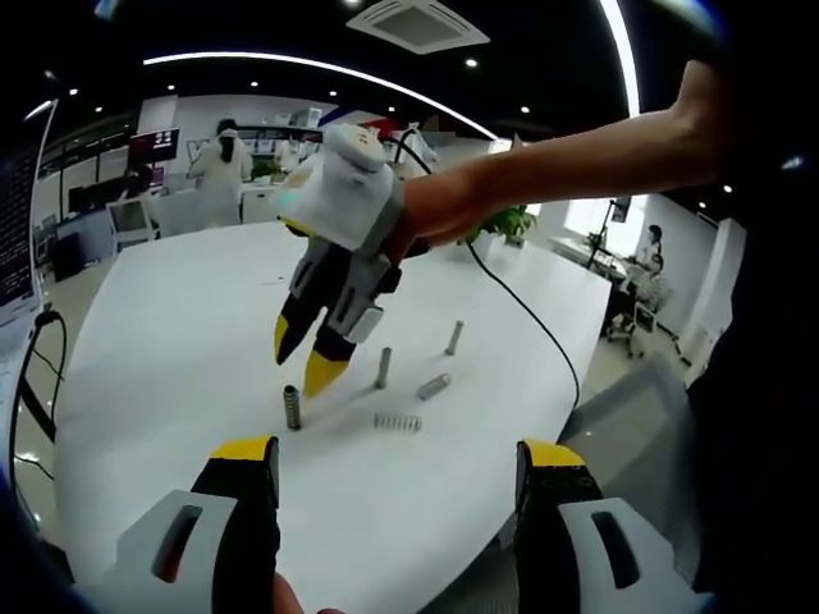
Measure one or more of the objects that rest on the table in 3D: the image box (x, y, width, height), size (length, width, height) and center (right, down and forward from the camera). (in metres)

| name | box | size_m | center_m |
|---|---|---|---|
| metal spring | [283, 385, 18, 45] | [0.015, 0.014, 0.054] | [-0.115, 0.102, 0.236] |

